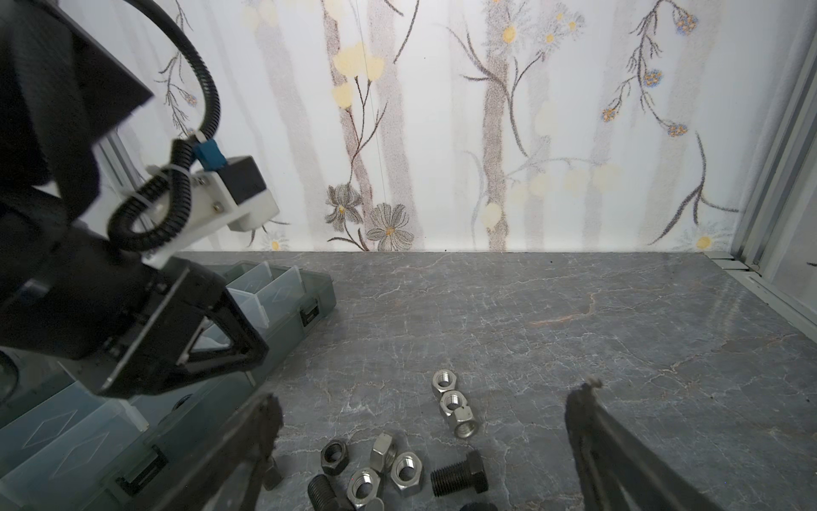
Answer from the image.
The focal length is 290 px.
Query: Pick the black nut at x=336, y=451 as your reference: is the black bolt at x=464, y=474 to the left or to the right in the frame?
Result: Right.
Query: Is a 10 centimetres forward movement of the gripper going to undershoot the black bolt with the fingertips? Return a boolean.
Result: False
